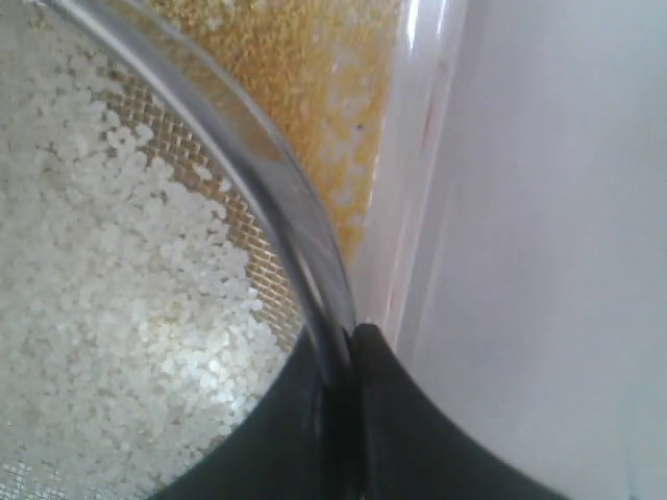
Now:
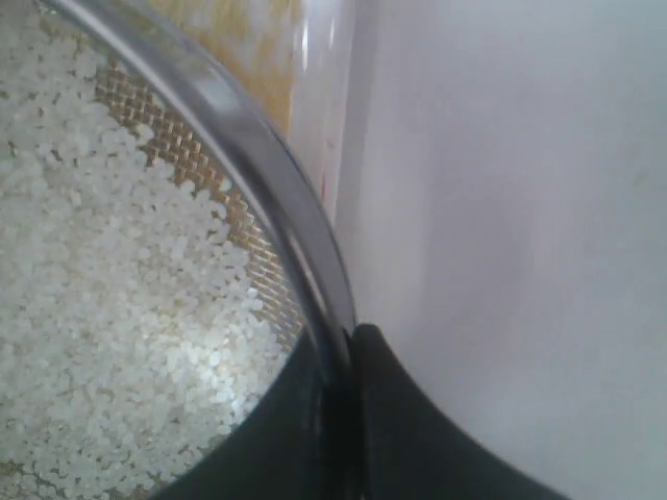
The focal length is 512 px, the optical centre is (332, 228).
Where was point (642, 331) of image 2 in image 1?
out of view
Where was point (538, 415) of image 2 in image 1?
[624, 373]
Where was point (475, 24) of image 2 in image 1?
out of view
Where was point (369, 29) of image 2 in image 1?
out of view
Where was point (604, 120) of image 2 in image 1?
out of view
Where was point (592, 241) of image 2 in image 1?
out of view
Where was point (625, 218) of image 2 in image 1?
out of view
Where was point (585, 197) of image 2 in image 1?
out of view
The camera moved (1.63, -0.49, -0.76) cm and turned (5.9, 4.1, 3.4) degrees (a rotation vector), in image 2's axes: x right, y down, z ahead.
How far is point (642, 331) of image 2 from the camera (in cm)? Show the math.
Same point in image 1: out of view, so can't triangulate
Depth by eye ~ 17.8 cm
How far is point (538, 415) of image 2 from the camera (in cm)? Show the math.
Same point in image 1: (624, 373)
Lens distortion: small
Without the rotation = (624, 373) rotated by (-5.9, -4.1, -3.4) degrees = (595, 408)
Parallax in x = 595 - 538 = 57 px
Pixels from centre = 595 - 332 = 263 px
Depth = (focal length * move right - pixels from centre * move ahead) / parallax = (512 * 1.63 - 263 * (-0.76)) / 57 = (834.56 - (-199.88)) / 57 = 1034.44 / 57 = 18.1 cm
